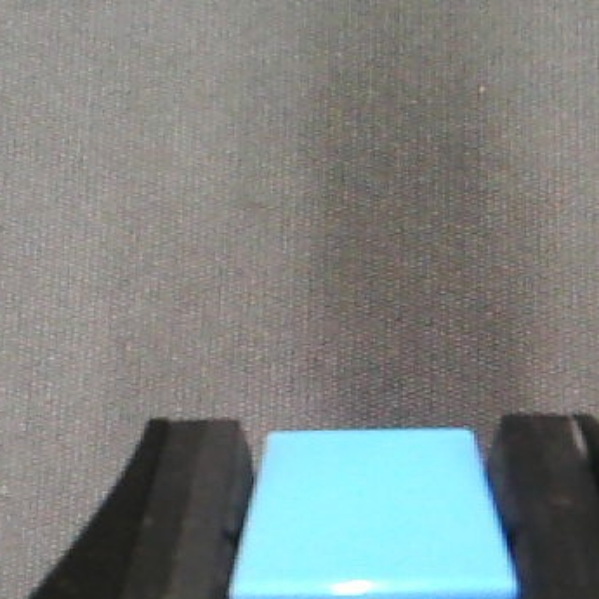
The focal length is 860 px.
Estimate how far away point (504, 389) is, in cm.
25.6
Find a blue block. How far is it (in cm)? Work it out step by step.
Location: (372, 539)
Endpoints: (235, 561), (513, 561)
Apparent span = 513 - 235 = 278 px
Real span ~ 2.7 cm
Depth = focal length * real span / apparent span = 860 * 2.7 / 278 = 8.4 cm
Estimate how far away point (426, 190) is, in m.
0.264
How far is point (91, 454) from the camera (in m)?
0.256
